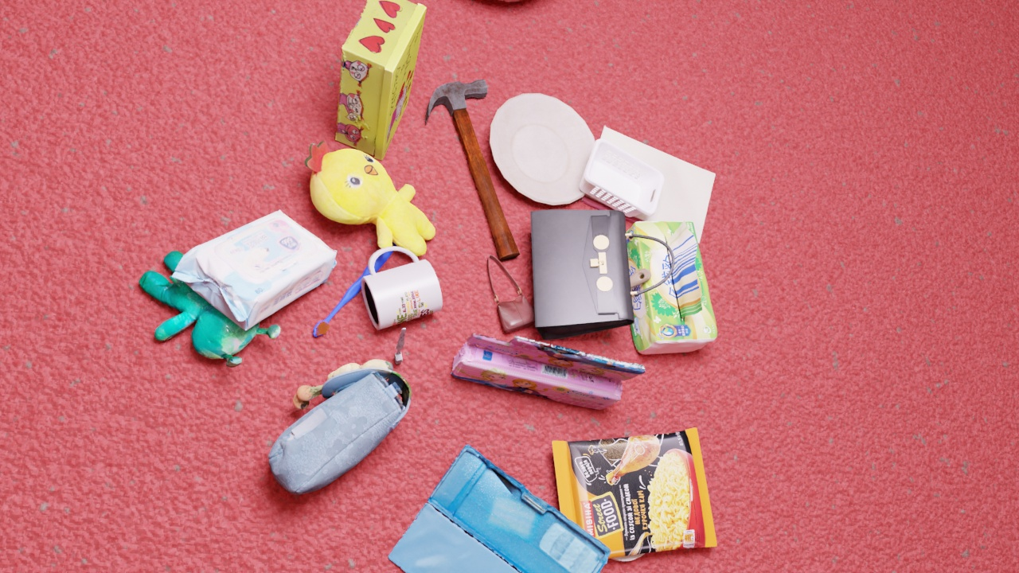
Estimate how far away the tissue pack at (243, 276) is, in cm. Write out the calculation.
Edges: (172, 276), (336, 252)
Actual size across the view ≈ 21.0 cm
Size in pixels = √((336 − 172)² + (276 − 252)²) = 166 px
Focal length ≈ 730 px
Depth = focal length × actual size / size in pixels = 730 × 21.0 / 166 = 92.3 cm
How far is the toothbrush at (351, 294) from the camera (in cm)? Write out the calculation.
Edges: (386, 252), (313, 337)
Actual size across the view ≈ 15.4 cm
Size in pixels = √((386 − 313)² + (337 − 252)²) = 112 px
Depth = focal length × actual size / size in pixels = 730 × 15.4 / 112 = 100.4 cm
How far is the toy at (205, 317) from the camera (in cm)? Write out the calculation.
Edges: (139, 284), (241, 361)
Actual size across the view ≈ 16.2 cm
Size in pixels = √((241 − 139)² + (361 − 284)²) = 128 px
Depth = focal length × actual size / size in pixels = 730 × 16.2 / 128 = 92.4 cm
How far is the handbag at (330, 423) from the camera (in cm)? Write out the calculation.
Edges: (394, 371), (280, 484)
Actual size across the view ≈ 19.8 cm
Size in pixels = √((394 − 280)² + (484 − 371)²) = 161 px
Depth = focal length × actual size / size in pixels = 730 × 19.8 / 161 = 89.8 cm
